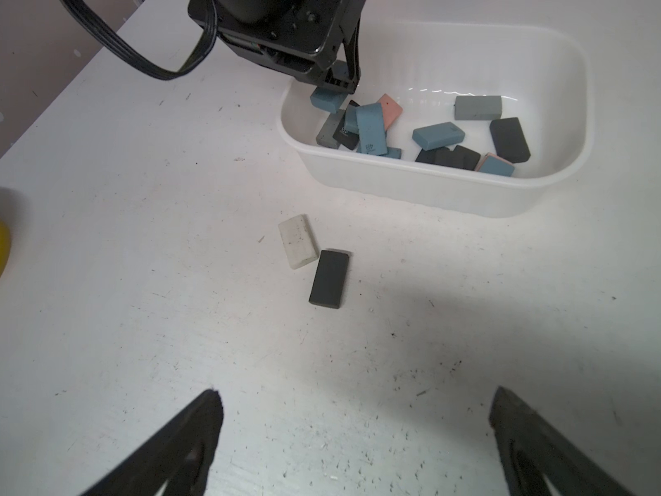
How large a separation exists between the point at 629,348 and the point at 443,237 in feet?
0.475

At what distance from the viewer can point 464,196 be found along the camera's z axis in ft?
0.710

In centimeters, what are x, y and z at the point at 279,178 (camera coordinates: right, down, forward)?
(-5.4, -7.1, 30.9)

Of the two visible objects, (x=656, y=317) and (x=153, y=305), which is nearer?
(x=656, y=317)

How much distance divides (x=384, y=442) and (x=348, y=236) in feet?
0.505

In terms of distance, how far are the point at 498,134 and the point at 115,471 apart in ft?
1.058

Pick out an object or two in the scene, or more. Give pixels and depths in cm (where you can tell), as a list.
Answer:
- white eraser (298, 240): 25.9 cm
- storage box (450, 194): 22.0 cm
- black eraser (329, 278): 23.7 cm
- blue eraser (328, 99)

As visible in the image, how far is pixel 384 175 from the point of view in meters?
0.225

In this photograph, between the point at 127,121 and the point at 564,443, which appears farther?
the point at 127,121

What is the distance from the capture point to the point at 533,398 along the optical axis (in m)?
0.180

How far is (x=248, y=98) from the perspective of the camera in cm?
37.4

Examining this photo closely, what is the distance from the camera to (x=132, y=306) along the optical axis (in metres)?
0.284

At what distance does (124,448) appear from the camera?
232 mm

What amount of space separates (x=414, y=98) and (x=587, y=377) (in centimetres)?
28.9

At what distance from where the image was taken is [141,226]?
32.3 centimetres

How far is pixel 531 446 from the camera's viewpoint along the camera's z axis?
7.1 cm

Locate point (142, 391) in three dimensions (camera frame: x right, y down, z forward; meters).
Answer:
(-0.156, 0.111, 0.248)

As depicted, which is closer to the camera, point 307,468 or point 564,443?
point 564,443
